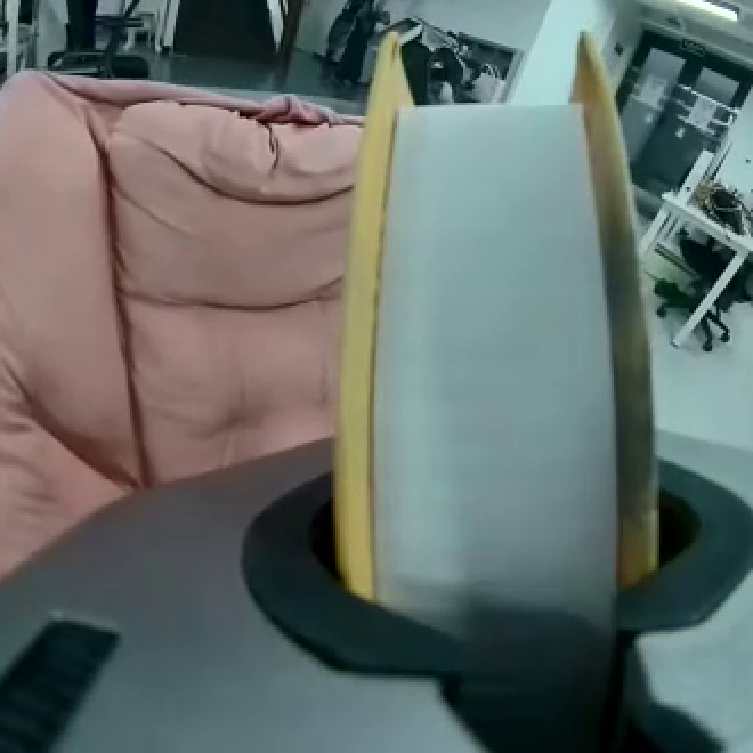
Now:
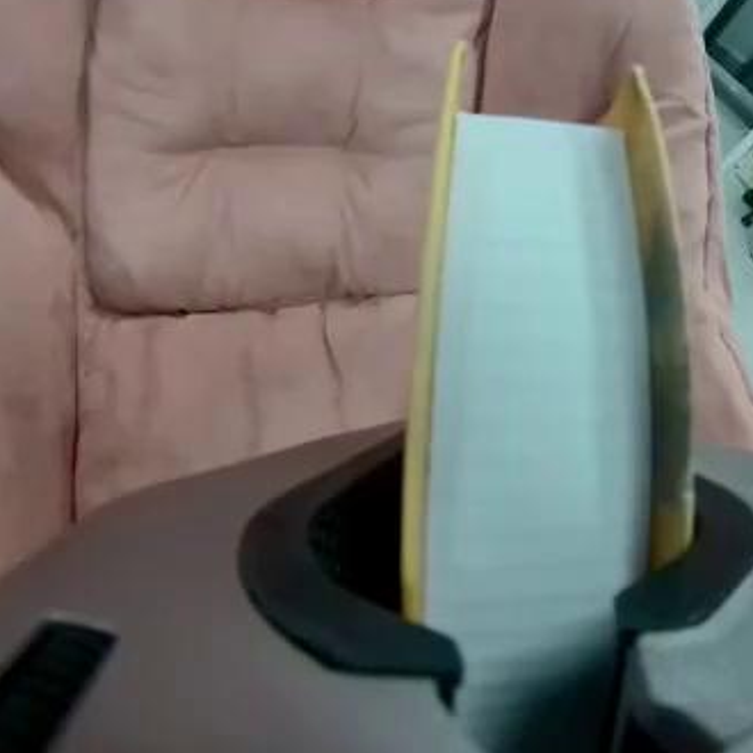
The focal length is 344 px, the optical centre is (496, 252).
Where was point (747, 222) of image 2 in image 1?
[662, 313]
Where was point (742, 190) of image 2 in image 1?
[652, 283]
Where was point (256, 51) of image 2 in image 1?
[252, 360]
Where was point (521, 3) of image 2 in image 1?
hidden
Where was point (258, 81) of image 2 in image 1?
[257, 379]
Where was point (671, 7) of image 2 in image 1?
hidden
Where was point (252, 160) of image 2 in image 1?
[260, 429]
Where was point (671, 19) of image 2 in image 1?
hidden
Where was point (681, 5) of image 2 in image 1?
hidden
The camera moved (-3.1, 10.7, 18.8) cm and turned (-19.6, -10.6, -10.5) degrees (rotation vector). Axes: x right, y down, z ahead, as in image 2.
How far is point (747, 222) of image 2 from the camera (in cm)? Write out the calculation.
Same point in image 1: (662, 313)
Lens distortion: too large to triangulate
Depth ≈ 188.3 cm
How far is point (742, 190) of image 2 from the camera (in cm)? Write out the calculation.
Same point in image 1: (652, 283)
Lens distortion: too large to triangulate
Depth ≈ 217.3 cm
